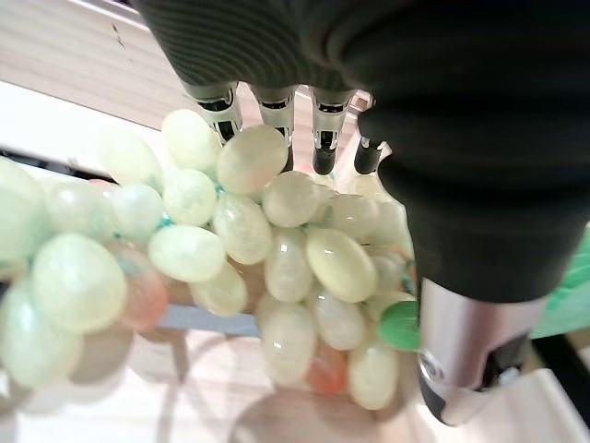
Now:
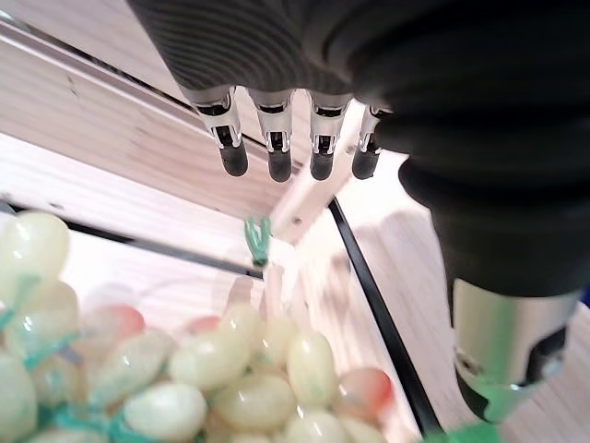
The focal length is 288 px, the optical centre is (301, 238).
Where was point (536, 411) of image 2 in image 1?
out of view
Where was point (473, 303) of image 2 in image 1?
on the gripper
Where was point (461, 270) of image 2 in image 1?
on the gripper
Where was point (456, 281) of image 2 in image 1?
on the gripper
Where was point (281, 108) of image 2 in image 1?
on the gripper
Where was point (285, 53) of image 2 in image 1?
on the gripper
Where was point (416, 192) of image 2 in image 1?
on the gripper
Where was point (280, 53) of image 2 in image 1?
on the gripper
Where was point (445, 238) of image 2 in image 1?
on the gripper
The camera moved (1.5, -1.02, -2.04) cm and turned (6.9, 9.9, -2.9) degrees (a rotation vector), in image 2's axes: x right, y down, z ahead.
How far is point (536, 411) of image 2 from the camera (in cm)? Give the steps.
In image 1: out of view, so can't triangulate
Estimated depth: about 9.1 cm
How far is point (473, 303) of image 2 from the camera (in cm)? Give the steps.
In image 1: it moves with the camera, so can't triangulate
Estimated depth: about 6.4 cm
